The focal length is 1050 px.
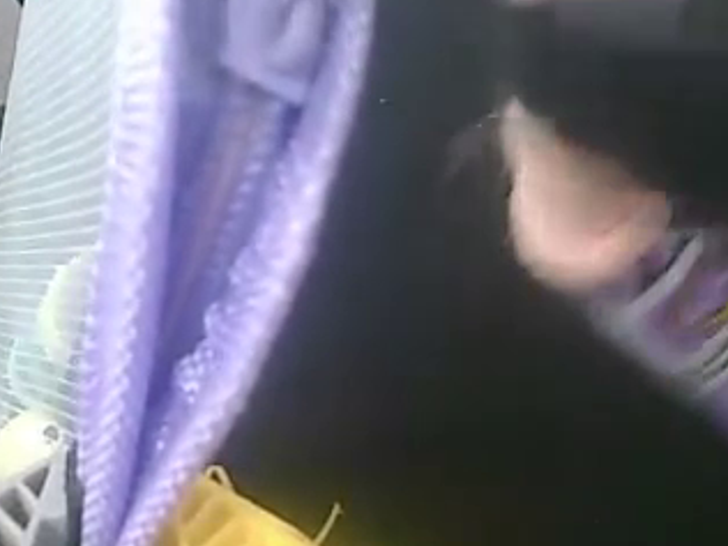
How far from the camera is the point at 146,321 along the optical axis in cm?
10.9

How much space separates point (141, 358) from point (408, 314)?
21.9cm

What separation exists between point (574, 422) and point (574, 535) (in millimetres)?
35

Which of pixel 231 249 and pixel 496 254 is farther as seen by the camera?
pixel 496 254

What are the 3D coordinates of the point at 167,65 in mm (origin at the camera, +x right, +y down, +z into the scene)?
(-20, -21, 105)

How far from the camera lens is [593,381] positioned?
0.970 ft

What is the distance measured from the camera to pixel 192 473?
113 millimetres

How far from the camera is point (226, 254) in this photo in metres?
0.115

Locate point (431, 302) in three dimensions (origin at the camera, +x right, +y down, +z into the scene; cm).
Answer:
(2.0, 0.9, 32.7)

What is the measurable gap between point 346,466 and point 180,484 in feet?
0.579

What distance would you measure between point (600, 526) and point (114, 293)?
0.607 ft

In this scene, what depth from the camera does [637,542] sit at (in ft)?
0.845

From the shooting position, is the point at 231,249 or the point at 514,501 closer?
the point at 231,249

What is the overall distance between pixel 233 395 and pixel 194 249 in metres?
0.016

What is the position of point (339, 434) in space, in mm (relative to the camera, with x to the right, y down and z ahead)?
(-7, 45, 295)

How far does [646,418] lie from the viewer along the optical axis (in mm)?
283

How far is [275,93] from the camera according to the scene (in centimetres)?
11.6

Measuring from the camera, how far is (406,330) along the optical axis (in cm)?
32.1

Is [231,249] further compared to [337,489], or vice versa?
[337,489]

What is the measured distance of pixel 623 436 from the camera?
28.1cm

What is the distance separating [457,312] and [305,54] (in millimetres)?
210
